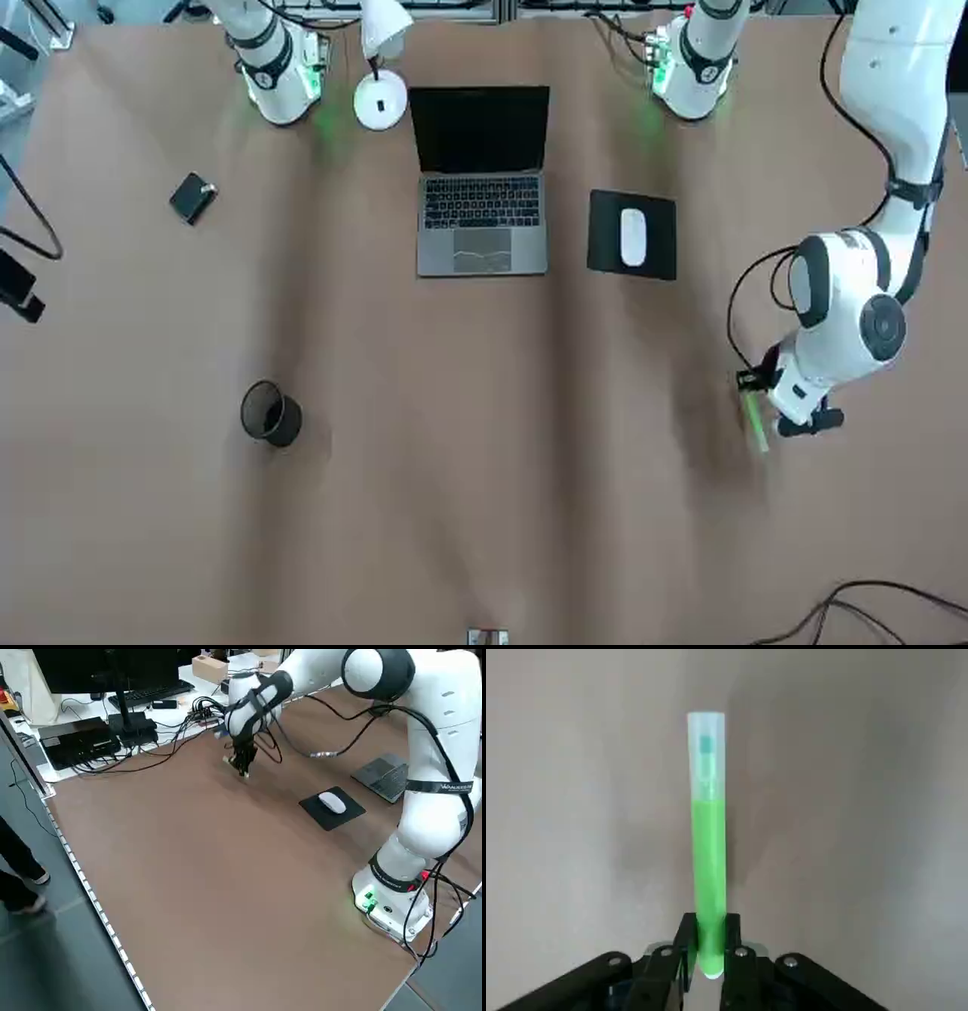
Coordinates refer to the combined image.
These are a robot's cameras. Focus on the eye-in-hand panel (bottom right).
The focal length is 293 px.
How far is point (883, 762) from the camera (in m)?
0.196
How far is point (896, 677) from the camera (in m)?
0.185
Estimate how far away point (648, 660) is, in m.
0.178
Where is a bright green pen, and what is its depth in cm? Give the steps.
Pixel: (707, 845)
Edges: (706, 711), (708, 977)
Apparent size = √((708 - 706)² + (977 - 711)²) = 266 px
Actual size ≈ 12.3 cm
Distance = focal length · actual size / apparent size = 293 · 12.3 / 266 = 13.5 cm
